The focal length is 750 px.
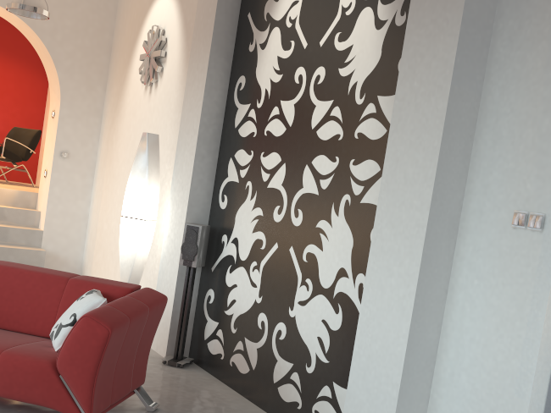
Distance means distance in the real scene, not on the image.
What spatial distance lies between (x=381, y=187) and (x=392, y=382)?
3.23 ft

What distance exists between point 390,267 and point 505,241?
60cm

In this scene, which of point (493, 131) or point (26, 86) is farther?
point (26, 86)

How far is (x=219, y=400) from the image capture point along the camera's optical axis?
5.03 meters

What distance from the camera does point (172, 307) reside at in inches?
235

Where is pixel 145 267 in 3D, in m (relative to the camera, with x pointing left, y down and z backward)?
(1.24, 0.58, -7.13)

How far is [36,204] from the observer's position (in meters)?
9.08

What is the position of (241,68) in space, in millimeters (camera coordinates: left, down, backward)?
(265, -1067, -5867)

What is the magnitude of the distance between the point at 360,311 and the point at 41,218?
591 centimetres

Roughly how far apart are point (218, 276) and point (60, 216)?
11.9 feet

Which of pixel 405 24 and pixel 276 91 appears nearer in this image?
pixel 405 24

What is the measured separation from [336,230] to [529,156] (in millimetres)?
1448

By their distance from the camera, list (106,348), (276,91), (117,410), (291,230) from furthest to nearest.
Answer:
(276,91)
(291,230)
(117,410)
(106,348)

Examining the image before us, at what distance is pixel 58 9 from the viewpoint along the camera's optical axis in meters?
8.53

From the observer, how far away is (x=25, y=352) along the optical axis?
4013 mm

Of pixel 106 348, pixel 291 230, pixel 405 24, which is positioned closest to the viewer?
pixel 106 348

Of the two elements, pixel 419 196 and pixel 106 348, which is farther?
pixel 106 348

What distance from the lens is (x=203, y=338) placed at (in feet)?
19.2

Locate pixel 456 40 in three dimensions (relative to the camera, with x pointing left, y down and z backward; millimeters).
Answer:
(-835, -767, -3509)

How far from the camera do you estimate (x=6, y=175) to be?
1128cm

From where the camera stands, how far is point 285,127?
517cm

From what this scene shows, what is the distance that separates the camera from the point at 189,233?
5.73 metres

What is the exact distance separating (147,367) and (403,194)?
2.79m
